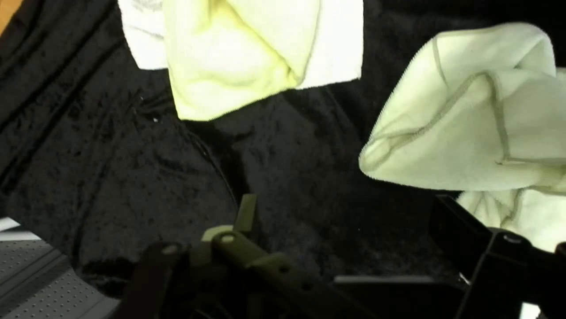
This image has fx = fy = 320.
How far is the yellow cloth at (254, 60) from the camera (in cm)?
34.7
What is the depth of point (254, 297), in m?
0.094
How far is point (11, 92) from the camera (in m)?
0.416
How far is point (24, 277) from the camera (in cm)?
101.5
